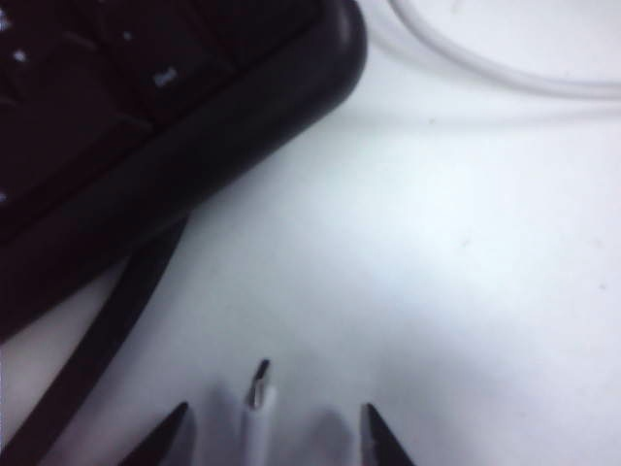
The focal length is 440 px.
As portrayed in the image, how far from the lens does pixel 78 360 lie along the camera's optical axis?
0.11m

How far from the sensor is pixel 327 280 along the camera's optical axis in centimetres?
10.7

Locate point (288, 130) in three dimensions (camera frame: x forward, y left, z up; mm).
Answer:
(95, 6, 22)

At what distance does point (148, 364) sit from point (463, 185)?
8.9 centimetres

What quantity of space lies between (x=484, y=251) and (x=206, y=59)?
0.07m

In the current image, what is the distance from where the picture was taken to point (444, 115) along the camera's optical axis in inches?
4.25

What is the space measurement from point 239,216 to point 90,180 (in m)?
0.03

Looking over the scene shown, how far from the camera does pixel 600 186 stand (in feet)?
0.35

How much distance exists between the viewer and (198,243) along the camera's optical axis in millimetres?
110

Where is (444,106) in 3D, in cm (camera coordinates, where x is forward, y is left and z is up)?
(10.8, -3.1, 3.1)

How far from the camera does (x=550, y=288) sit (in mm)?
104

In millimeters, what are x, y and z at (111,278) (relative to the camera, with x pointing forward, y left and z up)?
(113, 53, -11)

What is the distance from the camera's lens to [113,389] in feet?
0.36

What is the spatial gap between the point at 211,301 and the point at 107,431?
0.04m

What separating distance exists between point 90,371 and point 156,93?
0.222 ft

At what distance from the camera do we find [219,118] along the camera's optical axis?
8.8 centimetres

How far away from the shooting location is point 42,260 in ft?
0.30

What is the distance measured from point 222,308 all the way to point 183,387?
0.073ft
